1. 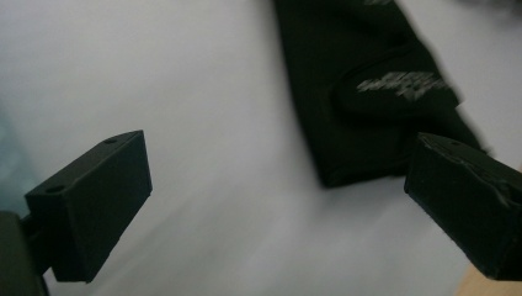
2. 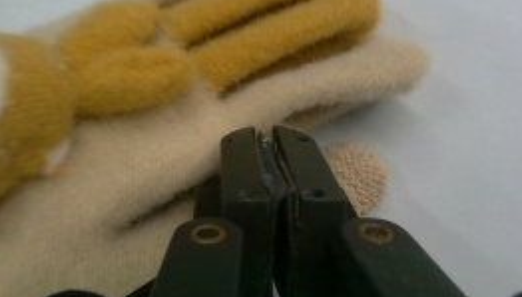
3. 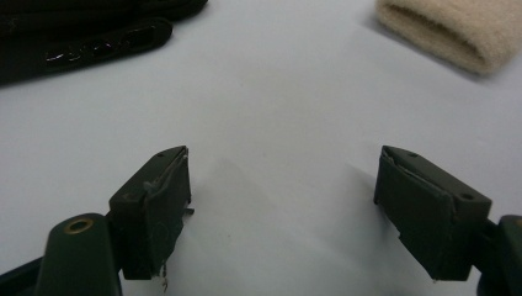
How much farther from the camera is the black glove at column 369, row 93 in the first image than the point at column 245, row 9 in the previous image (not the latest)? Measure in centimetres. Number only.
5.2
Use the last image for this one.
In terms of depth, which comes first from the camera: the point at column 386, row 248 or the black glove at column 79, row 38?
point at column 386, row 248
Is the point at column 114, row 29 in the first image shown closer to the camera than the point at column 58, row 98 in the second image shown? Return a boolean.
false
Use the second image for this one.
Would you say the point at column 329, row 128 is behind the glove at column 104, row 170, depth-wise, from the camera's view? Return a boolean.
true
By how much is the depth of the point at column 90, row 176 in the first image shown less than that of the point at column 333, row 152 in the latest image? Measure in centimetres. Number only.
5.9
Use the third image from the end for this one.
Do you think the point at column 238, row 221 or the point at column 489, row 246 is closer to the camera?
point at column 489, row 246
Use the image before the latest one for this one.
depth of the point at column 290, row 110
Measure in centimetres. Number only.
10.5
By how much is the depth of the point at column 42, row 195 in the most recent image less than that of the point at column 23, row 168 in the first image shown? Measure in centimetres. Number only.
2.1
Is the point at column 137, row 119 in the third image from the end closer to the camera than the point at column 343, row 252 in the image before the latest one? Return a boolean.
false
